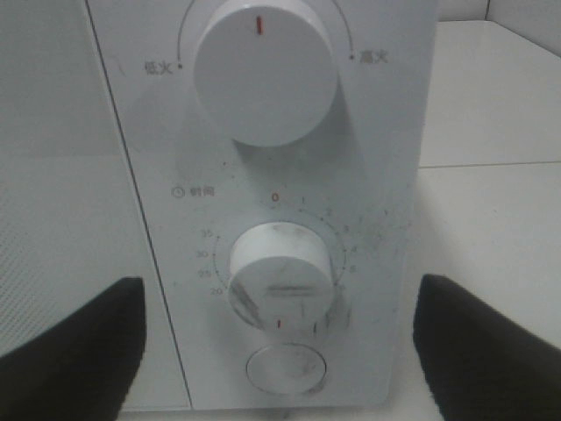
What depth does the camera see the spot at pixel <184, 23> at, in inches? about 4.7 inches
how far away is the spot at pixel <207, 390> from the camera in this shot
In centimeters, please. about 20.2 centimeters
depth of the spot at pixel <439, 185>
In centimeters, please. about 40.5 centimeters
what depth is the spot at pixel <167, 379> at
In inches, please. about 7.8 inches
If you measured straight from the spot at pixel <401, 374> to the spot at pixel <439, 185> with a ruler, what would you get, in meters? about 0.211 meters
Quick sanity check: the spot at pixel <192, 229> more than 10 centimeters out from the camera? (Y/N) Y
